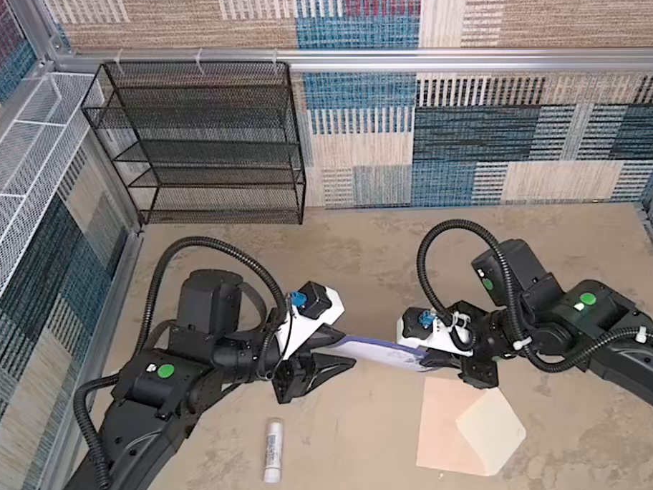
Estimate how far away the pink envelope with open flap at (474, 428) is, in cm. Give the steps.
True size ≈ 17.7 cm
Edges: (421, 421), (528, 434)
Apparent size = √((528 − 421)² + (434 − 421)²) = 108 px
Focal length ≈ 540 px
Distance = focal length × true size / apparent size = 540 × 17.7 / 108 = 88.5 cm
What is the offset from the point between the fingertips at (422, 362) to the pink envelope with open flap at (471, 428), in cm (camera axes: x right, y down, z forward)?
9.7, 14.1, 16.6
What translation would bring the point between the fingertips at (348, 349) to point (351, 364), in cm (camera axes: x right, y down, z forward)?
0.5, 1.6, -1.7
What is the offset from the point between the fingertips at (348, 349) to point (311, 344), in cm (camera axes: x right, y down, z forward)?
-4.8, -0.7, 0.0
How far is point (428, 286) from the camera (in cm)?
61.6
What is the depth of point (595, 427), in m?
0.91
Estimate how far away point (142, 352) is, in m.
0.54
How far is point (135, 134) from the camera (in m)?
1.06
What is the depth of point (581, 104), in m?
1.07
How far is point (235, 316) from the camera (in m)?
0.59
